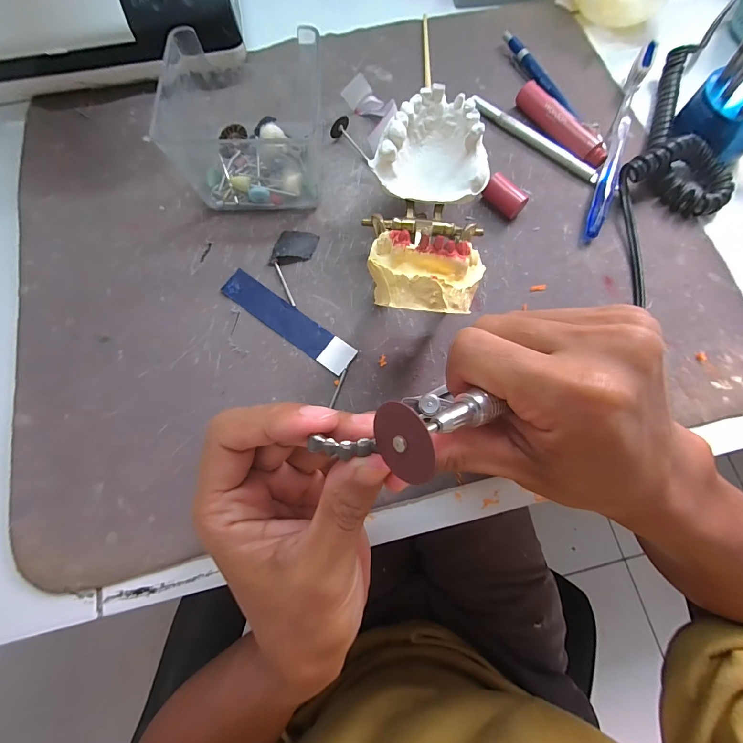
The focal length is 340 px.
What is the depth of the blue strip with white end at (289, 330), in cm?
23.0
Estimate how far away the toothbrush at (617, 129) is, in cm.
26.3
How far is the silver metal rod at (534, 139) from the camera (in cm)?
27.0
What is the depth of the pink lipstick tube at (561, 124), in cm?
26.8
